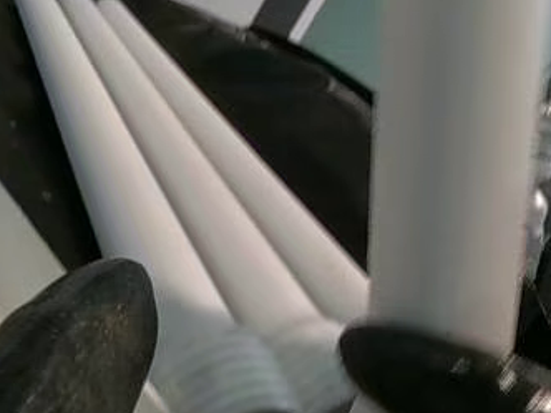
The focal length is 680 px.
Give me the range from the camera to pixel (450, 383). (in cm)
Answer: about 12.5 centimetres
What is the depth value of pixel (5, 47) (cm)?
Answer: about 37.3 centimetres
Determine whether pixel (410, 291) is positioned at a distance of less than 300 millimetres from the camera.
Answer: yes
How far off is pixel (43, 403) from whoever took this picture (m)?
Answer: about 0.067 metres
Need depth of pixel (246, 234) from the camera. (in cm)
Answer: about 27.8 centimetres
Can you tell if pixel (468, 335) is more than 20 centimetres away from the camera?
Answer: no
